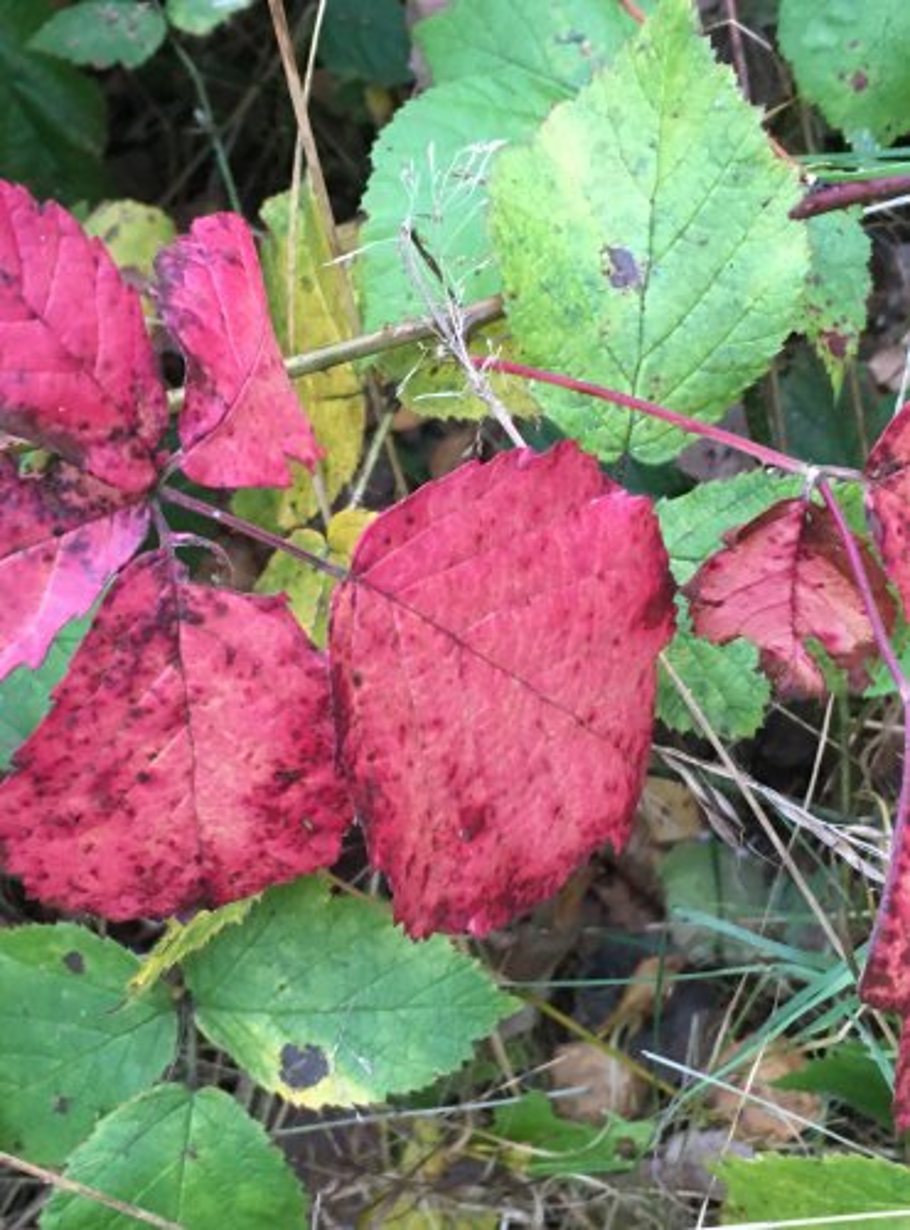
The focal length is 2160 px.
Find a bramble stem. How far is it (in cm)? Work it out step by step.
Location: (667, 419)
Edge pixels: (475, 355), (859, 478)
Span in pixels = sqrt((859 - 475)^2 + (478 - 355)^2) = 403 px
Physical span ≈ 5.8 cm
Depth = focal length * physical span / span in pixels = 2160 * 5.8 / 403 = 31.1 cm
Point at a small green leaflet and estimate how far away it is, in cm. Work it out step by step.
Location: (338, 999)
Edge pixels: (185, 972), (495, 1024)
Span in pixels = sqrt((495 - 185)^2 + (1024 - 972)^2) = 314 px
Physical span ≈ 5.5 cm
Depth = focal length * physical span / span in pixels = 2160 * 5.5 / 314 = 37.8 cm
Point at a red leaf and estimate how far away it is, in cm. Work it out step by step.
Location: (500, 680)
Edge pixels: (451, 931), (554, 448)
Span in pixels = sqrt((554 - 451)^2 + (931 - 448)^2) = 494 px
Physical span ≈ 7.0 cm
Depth = focal length * physical span / span in pixels = 2160 * 7.0 / 494 = 30.6 cm
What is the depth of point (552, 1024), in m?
0.46
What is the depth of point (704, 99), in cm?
33.4
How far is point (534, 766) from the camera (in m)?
0.31
